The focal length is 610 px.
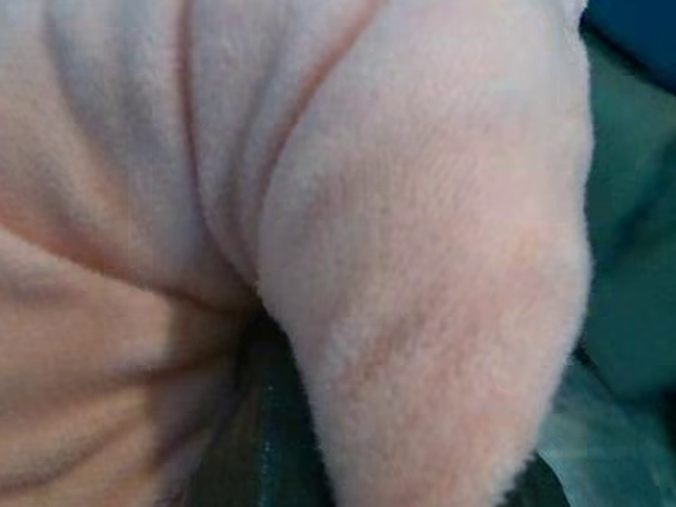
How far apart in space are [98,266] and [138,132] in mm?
19

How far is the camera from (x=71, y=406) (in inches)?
3.10

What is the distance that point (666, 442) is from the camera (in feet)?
3.221

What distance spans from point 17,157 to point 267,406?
48mm

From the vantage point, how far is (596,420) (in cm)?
100.1

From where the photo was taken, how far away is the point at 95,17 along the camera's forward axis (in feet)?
0.258

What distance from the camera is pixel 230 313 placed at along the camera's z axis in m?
0.085

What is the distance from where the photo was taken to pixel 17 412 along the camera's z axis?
0.076 m

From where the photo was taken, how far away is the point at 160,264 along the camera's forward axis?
8.1 centimetres

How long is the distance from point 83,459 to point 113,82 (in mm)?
50

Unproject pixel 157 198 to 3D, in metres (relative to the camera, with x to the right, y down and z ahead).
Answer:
(-0.023, -0.007, 0.078)

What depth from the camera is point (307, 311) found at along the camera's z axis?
6.2cm

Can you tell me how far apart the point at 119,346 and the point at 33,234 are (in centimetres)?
1.9

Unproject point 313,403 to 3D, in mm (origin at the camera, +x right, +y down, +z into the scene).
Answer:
(-3, 16, 62)

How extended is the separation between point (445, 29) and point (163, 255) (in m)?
0.044

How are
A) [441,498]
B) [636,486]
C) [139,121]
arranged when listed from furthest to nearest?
[636,486] → [139,121] → [441,498]

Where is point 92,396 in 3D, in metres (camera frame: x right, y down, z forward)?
(-0.033, 0.019, 0.080)

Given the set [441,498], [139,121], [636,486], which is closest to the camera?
[441,498]

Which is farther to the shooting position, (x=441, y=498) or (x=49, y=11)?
(x=49, y=11)

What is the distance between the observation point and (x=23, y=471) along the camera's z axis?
76mm

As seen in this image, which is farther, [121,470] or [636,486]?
[636,486]

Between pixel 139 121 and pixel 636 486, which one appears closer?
pixel 139 121
